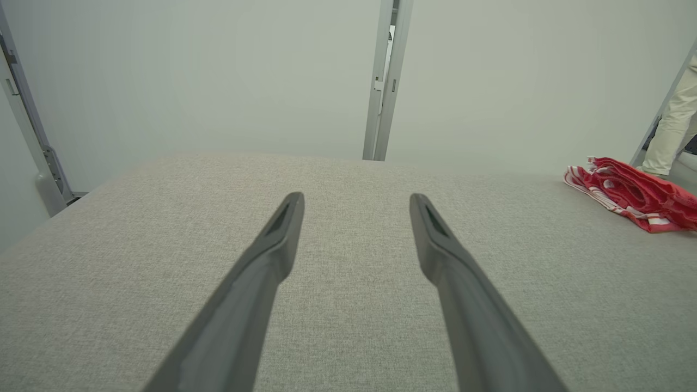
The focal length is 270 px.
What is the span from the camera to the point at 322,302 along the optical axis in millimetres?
240

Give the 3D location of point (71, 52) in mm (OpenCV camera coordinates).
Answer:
(-755, -367, 682)

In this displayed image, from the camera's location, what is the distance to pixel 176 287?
0.783 ft

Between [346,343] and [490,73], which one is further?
[490,73]

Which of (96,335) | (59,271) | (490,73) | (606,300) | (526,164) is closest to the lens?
(96,335)

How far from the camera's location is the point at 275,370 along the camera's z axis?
193mm

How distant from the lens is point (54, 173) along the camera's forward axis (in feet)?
2.702

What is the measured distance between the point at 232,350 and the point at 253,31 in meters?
0.813

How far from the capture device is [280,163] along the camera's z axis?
1.586 feet

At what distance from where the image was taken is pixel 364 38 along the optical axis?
2.360 ft

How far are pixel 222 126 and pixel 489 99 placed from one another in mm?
827

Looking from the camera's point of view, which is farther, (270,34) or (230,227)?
(270,34)

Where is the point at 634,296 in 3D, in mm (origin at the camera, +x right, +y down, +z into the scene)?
(318, 123, 275)

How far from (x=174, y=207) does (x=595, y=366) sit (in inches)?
18.70

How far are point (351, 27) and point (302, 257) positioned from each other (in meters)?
0.661

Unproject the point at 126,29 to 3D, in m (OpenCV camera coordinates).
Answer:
(-0.582, -0.415, 0.670)

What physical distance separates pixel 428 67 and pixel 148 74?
31.26 inches

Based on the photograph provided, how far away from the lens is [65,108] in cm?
74.8

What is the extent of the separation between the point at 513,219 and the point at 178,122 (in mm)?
893

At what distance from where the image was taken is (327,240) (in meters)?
0.304

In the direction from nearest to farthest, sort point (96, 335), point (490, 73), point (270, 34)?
point (96, 335) < point (270, 34) < point (490, 73)

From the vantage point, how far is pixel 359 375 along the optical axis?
0.196 meters
